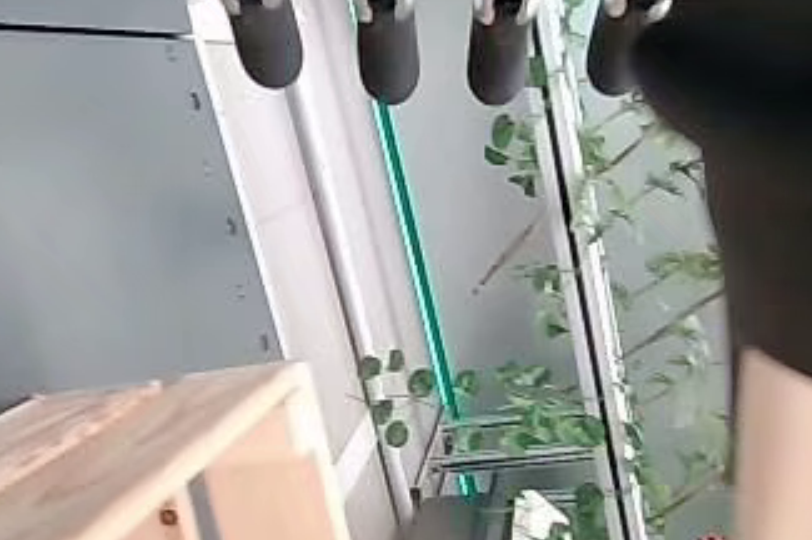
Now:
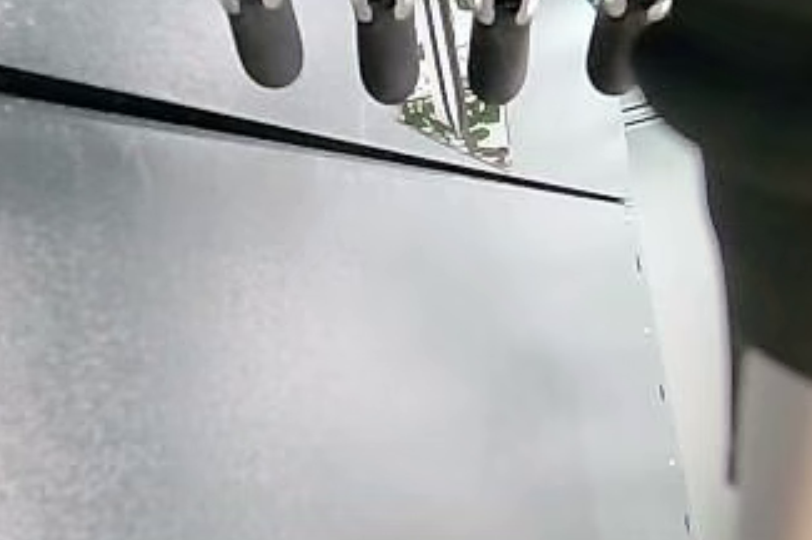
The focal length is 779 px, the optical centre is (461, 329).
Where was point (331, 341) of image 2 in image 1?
out of view
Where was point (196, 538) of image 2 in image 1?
out of view
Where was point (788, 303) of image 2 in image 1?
on the gripper
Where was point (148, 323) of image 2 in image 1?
out of view
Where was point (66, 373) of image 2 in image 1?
out of view
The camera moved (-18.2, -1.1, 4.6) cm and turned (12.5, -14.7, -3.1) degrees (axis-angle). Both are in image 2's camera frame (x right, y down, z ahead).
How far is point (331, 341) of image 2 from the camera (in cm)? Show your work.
Same point in image 1: out of view, so can't triangulate
Depth by eye ≈ 22.9 cm
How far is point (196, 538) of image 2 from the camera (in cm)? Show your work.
Same point in image 1: out of view, so can't triangulate
Depth by eye ≈ 17.2 cm
